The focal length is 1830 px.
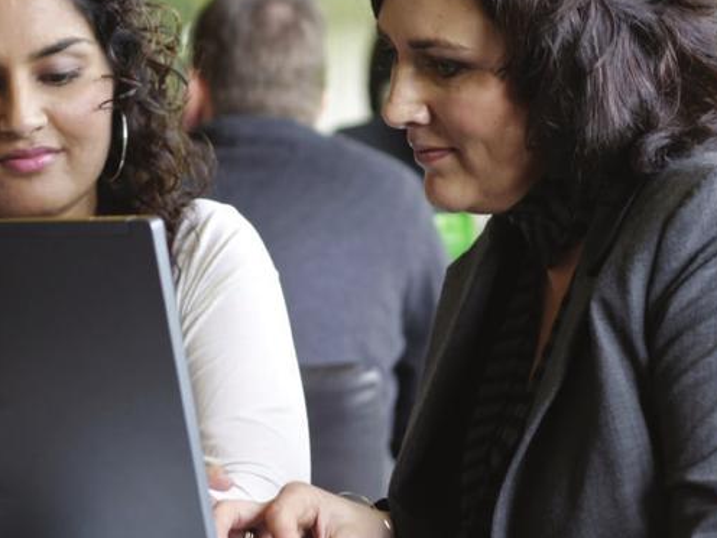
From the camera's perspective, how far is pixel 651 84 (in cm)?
152

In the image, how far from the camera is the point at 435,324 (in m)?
1.84

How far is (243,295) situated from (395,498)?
311mm

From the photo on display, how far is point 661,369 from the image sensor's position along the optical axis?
53.8 inches

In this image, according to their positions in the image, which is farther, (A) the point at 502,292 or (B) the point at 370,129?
(B) the point at 370,129

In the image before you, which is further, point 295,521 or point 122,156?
point 122,156

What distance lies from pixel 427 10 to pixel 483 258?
0.33 metres

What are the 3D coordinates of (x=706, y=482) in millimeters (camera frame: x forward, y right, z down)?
(1308, 241, 148)

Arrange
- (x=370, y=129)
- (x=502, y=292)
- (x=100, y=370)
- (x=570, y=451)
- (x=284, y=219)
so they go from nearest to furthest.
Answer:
(x=100, y=370) < (x=570, y=451) < (x=502, y=292) < (x=284, y=219) < (x=370, y=129)

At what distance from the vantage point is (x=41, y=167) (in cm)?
197

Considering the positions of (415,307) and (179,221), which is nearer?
(179,221)

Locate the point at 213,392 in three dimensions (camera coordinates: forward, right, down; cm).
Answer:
(189, -15, 13)

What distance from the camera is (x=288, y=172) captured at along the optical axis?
3.27 m

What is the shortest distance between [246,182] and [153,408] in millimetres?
2063

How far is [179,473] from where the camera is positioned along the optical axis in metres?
1.22

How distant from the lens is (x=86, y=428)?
4.04ft

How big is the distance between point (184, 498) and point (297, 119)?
2521mm

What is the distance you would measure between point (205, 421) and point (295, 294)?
4.28 feet

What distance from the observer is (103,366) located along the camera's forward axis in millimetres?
1207

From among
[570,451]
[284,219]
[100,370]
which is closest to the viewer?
[100,370]

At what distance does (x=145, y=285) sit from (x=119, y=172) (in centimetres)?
92

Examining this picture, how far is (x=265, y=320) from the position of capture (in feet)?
6.37

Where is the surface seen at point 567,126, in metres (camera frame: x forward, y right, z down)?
(1.52, 0.17, -0.12)
